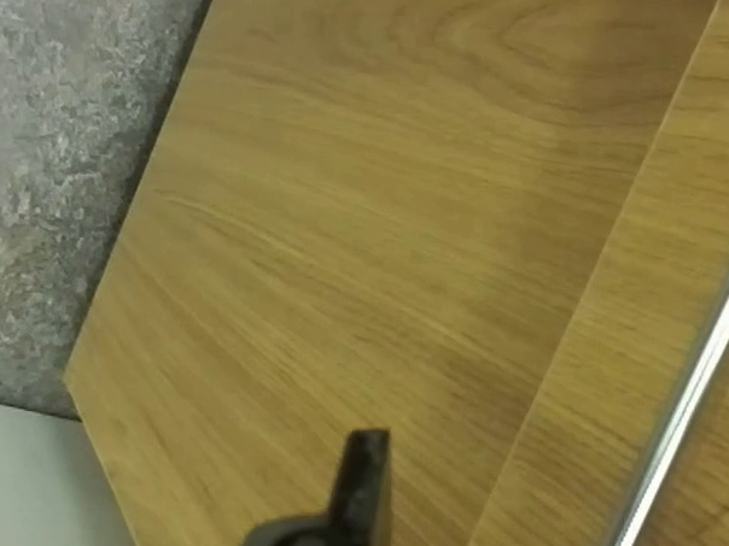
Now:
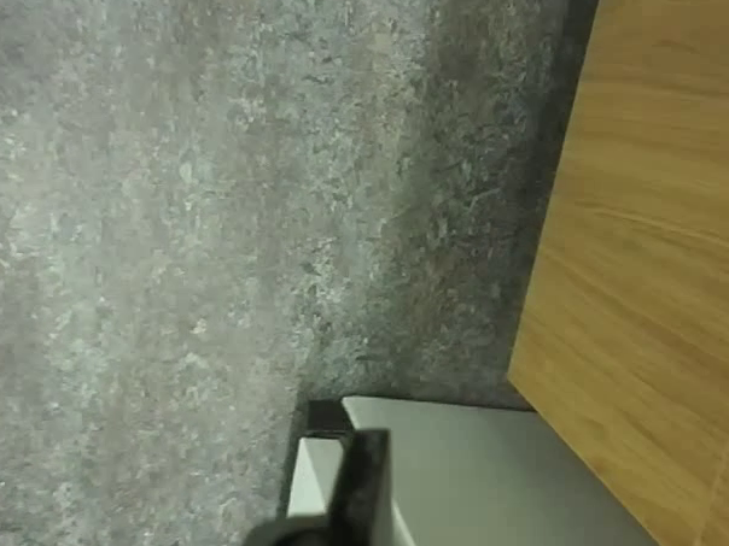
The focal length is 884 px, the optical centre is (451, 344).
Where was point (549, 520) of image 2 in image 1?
[62, 534]
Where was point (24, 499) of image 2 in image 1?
out of view
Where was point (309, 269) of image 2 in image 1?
out of view
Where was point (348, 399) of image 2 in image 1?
out of view
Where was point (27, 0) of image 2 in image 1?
out of view
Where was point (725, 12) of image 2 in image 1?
[302, 5]
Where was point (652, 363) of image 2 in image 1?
[176, 356]
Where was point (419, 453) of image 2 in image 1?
out of view
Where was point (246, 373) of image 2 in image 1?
out of view
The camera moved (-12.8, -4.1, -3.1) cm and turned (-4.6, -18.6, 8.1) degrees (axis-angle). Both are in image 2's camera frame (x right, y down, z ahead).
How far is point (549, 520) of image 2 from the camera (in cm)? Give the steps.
In image 1: (62, 534)
Lens distortion: small
Without the rotation = (62, 534) rotated by (4.6, 18.6, -8.1) degrees = (396, 478)
Disparity in x = 396 - 549 = -153 px
Pixels from centre = 396 - 451 = -55 px
Depth = (focal length * move right - pixels from centre * move ahead) / disparity = (884 * (-12.8) - (-55) * (-3.1)) / (-153) = (-11315.2 - 170.5) / (-153) = -11485.7 / (-153) = 75.1 cm
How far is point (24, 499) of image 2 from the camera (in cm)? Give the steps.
In image 1: out of view, so can't triangulate
Depth by eye ≈ 92.3 cm
